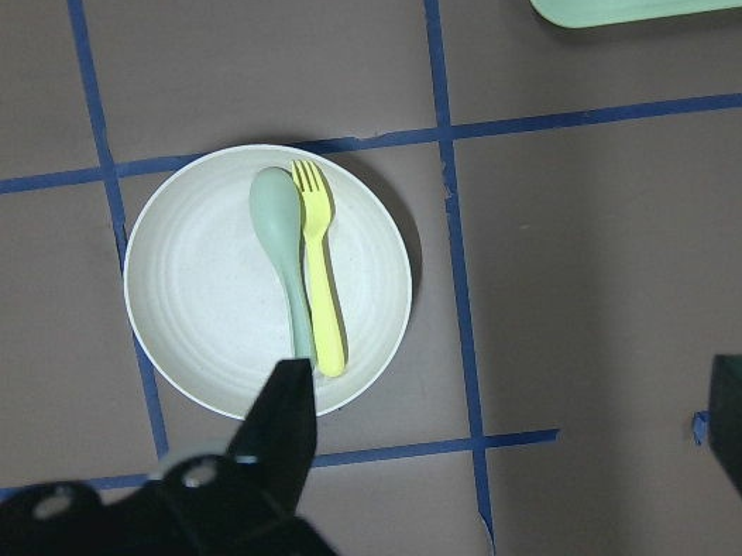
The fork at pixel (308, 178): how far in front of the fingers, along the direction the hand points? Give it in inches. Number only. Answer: 11.7
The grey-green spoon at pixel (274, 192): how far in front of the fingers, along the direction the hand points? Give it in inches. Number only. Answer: 11.5
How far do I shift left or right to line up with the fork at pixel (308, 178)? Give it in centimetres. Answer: 12.4 to the left
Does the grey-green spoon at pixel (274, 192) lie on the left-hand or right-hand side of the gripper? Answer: left
